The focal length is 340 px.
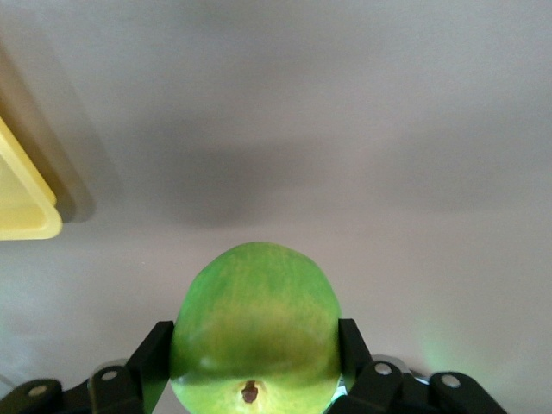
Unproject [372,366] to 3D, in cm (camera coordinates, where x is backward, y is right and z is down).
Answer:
(-11.0, 3.1, 5.3)

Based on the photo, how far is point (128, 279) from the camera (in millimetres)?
419

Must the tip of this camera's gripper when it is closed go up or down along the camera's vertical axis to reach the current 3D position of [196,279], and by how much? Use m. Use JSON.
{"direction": "up", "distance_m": 0.028}

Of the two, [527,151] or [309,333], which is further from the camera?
[527,151]

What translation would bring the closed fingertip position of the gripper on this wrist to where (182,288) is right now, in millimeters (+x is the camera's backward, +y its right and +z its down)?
(-257, -110, 41)

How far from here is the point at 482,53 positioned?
220mm

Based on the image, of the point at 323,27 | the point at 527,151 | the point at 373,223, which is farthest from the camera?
the point at 373,223

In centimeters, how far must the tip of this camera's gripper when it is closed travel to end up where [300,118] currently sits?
16.6

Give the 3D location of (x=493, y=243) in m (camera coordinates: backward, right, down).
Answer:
(-0.322, 0.210, 0.034)

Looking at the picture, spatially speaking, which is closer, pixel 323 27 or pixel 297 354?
pixel 297 354

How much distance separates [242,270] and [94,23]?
0.215 meters

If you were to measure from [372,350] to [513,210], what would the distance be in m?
0.276

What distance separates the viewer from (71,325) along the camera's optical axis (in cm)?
51.3

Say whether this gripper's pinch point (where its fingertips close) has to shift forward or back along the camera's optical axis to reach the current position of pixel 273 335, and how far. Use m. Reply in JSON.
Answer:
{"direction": "back", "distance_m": 0.042}

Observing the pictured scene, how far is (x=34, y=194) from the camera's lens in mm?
302

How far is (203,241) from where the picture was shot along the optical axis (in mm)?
362

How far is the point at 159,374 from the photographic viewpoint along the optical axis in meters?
0.134

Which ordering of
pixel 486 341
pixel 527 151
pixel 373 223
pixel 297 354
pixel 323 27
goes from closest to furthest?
pixel 297 354 < pixel 323 27 < pixel 527 151 < pixel 373 223 < pixel 486 341

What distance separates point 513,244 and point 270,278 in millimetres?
296

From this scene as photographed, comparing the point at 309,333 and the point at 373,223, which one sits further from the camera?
the point at 373,223

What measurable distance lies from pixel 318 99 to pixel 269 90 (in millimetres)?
38

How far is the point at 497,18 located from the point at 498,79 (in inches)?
1.59

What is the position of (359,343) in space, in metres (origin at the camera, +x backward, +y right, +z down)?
(-0.128, 0.031, 0.052)

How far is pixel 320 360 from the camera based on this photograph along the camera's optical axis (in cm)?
12.7

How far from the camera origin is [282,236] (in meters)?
0.345

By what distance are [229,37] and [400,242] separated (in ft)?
0.794

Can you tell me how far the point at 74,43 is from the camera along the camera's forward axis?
0.796 feet
